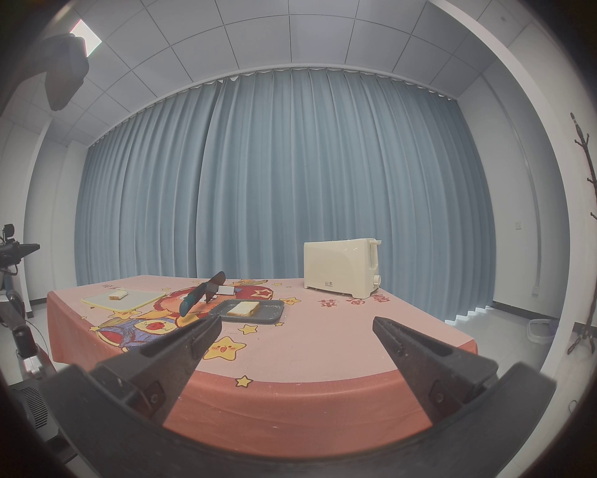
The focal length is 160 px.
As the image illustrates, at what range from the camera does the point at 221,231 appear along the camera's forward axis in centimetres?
122.1

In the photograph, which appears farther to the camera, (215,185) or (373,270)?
(215,185)

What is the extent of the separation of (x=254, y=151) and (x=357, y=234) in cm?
110.5

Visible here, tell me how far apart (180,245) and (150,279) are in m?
0.675

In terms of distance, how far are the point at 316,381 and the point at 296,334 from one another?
112 mm

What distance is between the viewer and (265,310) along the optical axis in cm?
35.3

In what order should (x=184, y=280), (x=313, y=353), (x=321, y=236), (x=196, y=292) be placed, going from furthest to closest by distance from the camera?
1. (x=321, y=236)
2. (x=184, y=280)
3. (x=196, y=292)
4. (x=313, y=353)

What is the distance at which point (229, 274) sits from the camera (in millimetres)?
1239

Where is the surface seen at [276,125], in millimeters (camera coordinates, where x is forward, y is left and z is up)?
(1277, 195, 1041)

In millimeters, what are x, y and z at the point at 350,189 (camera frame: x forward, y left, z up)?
(1250, -427, 408)

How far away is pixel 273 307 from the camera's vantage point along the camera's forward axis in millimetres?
369

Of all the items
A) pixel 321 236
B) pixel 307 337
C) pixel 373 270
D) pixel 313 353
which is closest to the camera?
pixel 313 353

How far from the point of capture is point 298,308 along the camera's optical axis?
37.1 centimetres

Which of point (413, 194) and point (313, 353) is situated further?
point (413, 194)

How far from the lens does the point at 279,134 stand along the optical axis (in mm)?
1273

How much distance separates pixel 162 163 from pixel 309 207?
1.585m

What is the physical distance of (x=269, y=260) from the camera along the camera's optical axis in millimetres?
1214

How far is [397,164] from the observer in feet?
4.065

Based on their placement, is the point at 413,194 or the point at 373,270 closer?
the point at 373,270

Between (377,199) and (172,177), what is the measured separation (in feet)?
6.208

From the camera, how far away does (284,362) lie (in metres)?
0.181

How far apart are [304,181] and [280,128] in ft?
1.892

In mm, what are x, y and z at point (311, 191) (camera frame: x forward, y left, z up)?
(1239, -102, 376)
